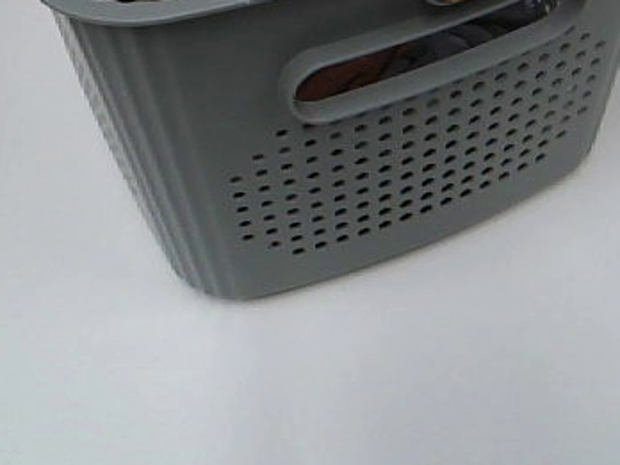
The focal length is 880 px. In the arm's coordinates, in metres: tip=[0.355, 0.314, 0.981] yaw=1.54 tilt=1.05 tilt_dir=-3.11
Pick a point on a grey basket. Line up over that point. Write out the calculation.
Grey basket: pixel (382, 150)
Where the gripper would land: below the image
Error right in the image ≈ 0.024 m
Error up in the image ≈ 0.177 m
Image right, in the arm's axes = (cos(yaw), sin(yaw)) = (cos(1.54), sin(1.54)) = (0.031, 1.000)
Image up, in the arm's axes = (-sin(yaw), cos(yaw)) = (-1.000, 0.031)
Move = error right * image right + error up * image up = 0.024 * (0.031, 1.000) + 0.177 * (-1.000, 0.031) = (-0.176, 0.029) m
Target = tip + move = (0.355, 0.314) + (-0.176, 0.029) = (0.179, 0.343) m
Distance to move = sqrt((-0.176)^2 + 0.029^2) = 0.178 m
Lined up before the move (within 0.02 m)? 0.178 >= 0.02, so no
